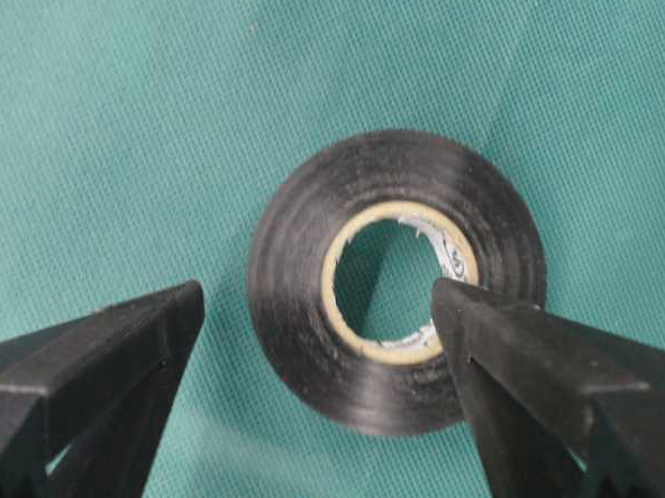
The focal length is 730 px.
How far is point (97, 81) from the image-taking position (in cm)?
17.3

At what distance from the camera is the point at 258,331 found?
160mm

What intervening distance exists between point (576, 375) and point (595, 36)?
130 millimetres

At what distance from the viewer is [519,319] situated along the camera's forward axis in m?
0.114

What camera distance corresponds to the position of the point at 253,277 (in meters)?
0.160

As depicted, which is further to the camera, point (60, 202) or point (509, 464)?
point (60, 202)

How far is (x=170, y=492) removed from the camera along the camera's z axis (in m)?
0.175

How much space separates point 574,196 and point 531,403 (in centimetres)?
10.7

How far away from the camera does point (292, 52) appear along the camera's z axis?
0.591 ft

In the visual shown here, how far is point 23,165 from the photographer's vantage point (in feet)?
0.558

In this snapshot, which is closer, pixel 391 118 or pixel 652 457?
pixel 652 457

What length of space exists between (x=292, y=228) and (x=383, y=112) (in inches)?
1.69

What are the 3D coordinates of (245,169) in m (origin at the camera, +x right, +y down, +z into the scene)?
(-0.021, -0.019, 0.178)

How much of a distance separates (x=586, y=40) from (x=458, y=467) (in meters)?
0.115

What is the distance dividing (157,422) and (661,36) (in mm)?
161

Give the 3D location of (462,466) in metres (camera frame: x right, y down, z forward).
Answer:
(0.033, 0.056, 0.186)

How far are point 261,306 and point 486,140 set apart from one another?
7.3cm

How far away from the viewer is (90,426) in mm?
99

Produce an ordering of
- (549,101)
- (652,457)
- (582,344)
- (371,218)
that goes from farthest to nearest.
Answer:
(549,101) > (371,218) > (582,344) > (652,457)

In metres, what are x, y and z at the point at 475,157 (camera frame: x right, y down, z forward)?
(0.033, -0.021, 0.167)

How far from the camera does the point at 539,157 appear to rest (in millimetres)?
189

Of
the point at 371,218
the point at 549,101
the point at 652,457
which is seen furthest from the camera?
the point at 549,101

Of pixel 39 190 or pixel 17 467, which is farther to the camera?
pixel 39 190
